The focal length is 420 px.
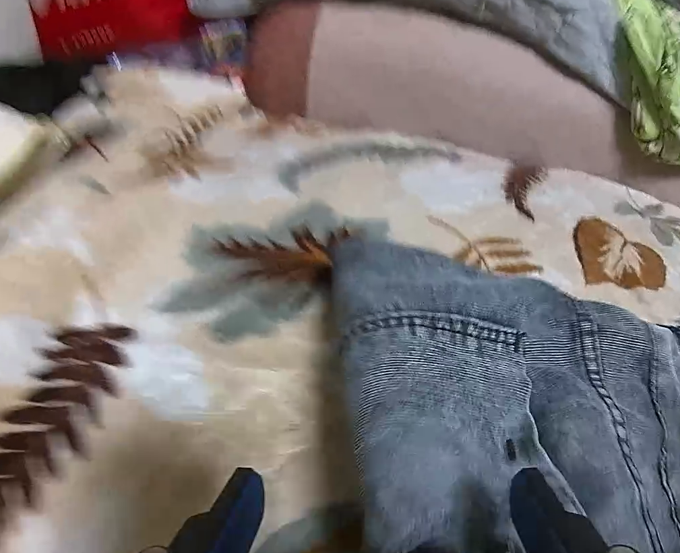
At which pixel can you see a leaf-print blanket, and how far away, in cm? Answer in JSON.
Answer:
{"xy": [83, 308], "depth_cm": 21.4}

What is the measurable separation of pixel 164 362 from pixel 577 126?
0.547 metres

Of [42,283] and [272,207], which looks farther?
[272,207]

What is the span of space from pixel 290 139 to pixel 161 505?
368 millimetres

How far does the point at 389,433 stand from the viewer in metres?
0.124

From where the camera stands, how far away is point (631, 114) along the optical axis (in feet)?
1.407

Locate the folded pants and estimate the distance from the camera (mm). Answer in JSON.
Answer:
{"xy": [521, 389], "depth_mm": 148}

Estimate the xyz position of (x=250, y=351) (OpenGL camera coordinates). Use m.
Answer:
(-0.045, -0.036, -0.199)

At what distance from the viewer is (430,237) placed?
0.300m

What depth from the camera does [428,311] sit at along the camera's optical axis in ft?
0.529

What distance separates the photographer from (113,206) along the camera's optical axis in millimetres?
282

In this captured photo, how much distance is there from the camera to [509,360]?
0.155 metres

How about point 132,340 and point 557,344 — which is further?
point 132,340

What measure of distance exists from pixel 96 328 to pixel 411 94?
0.437m

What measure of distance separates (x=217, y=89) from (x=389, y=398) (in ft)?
1.583

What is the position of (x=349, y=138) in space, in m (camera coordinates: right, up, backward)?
(0.008, 0.155, -0.446)

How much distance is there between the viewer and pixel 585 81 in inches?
17.41

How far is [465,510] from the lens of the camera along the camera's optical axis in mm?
101
